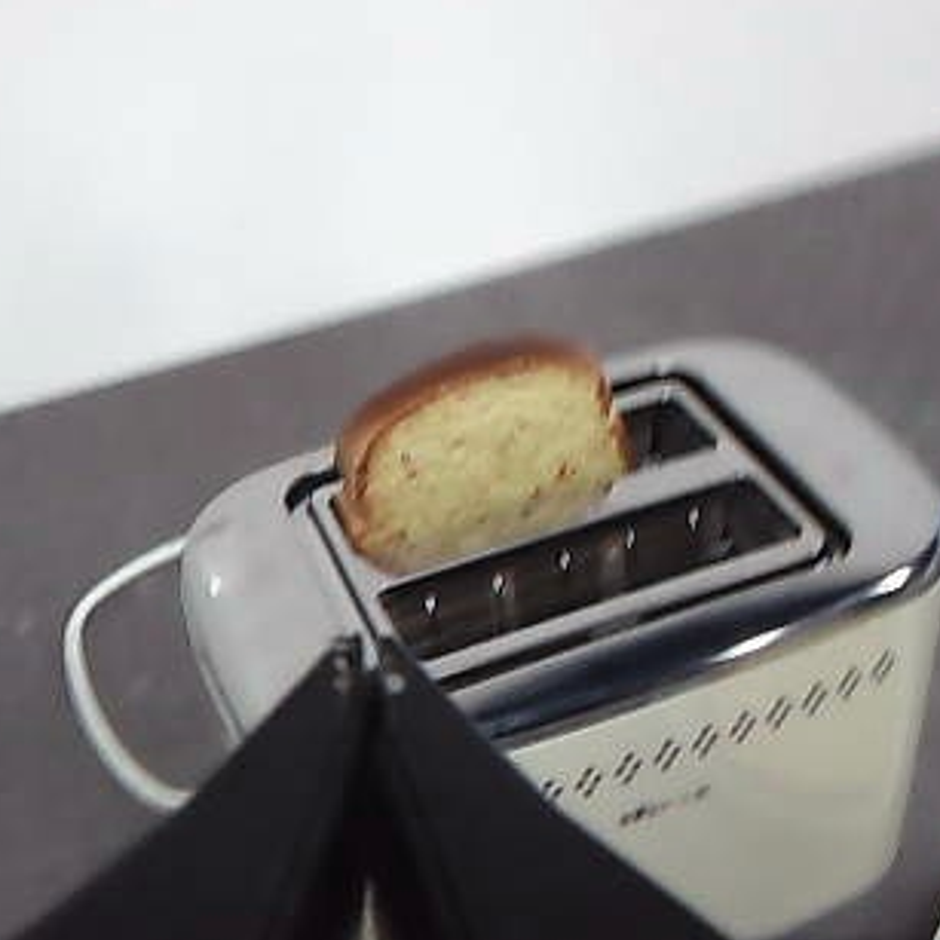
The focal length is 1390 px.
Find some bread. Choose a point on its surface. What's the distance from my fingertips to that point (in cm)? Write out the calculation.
Where the fingertips would meet: pixel (365, 683), depth: about 13.3 cm
Bread: pixel (497, 445), depth: about 48.8 cm
Ahead = object depth - fingertip depth = 48.8 - 13.3 = 35.5 cm
Right of the fingertips: about 4.6 cm
Down from the fingertips: about -1.2 cm
Straight-line distance = sqrt(ahead^2 + right^2 + down^2) = sqrt(35.5^2 + 4.6^2 + (-1.2)^2) = 35.8 cm
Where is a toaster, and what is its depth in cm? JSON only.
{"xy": [699, 662], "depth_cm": 42.2}
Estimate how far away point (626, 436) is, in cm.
52.1
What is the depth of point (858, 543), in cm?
45.6
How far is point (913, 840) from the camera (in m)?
0.58
